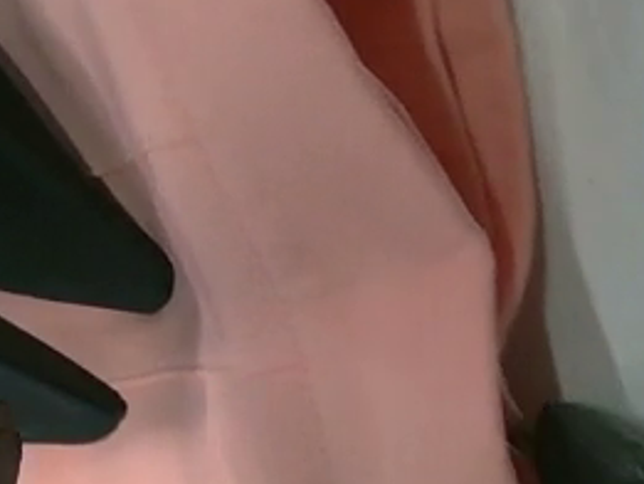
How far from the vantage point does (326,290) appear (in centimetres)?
14.0

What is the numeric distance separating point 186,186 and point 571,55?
0.199 feet

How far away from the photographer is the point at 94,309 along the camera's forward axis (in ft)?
0.587

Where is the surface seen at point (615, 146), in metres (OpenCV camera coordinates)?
(0.042, -0.013, 0.138)

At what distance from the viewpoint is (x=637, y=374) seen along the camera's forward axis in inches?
5.59

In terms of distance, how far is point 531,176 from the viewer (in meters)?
0.133

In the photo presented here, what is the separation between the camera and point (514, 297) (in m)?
0.134

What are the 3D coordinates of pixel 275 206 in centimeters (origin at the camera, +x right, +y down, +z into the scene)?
(-0.7, -0.5, 14.0)

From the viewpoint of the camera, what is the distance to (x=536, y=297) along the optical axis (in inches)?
5.91

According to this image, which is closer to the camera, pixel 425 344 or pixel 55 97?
pixel 425 344

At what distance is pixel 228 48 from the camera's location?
0.448 feet

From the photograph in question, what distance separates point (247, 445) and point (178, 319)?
2.6 centimetres

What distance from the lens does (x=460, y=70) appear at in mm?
133

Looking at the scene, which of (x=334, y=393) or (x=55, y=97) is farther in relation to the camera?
(x=55, y=97)

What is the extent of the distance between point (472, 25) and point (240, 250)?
47 mm

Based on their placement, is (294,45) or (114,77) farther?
(114,77)

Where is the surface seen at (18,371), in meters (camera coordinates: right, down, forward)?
(-0.048, 0.021, 0.150)

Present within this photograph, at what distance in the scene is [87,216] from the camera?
0.166 metres

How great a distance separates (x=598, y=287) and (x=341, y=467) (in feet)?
0.154

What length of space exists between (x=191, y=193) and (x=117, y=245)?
2.3cm
